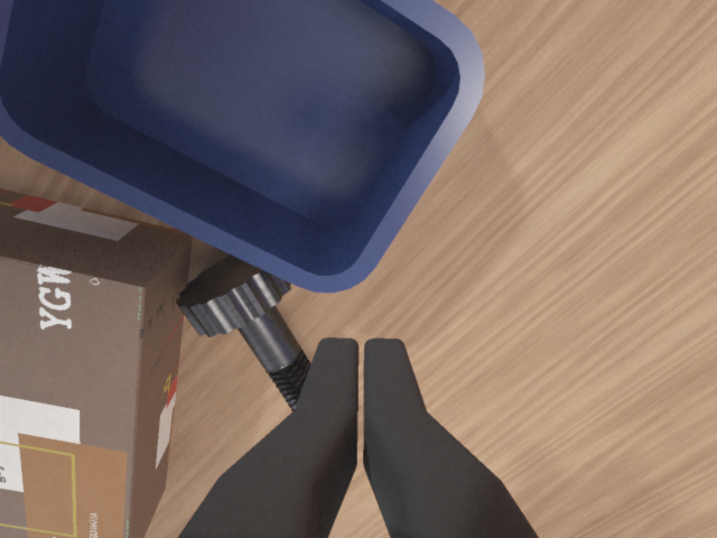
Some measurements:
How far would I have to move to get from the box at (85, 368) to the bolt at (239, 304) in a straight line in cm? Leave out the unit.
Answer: 6.6
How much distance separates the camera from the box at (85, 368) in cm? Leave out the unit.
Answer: 17.8
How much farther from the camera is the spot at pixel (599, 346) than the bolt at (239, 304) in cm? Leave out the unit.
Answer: 6.4
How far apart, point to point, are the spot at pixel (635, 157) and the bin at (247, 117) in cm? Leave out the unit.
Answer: 16.4
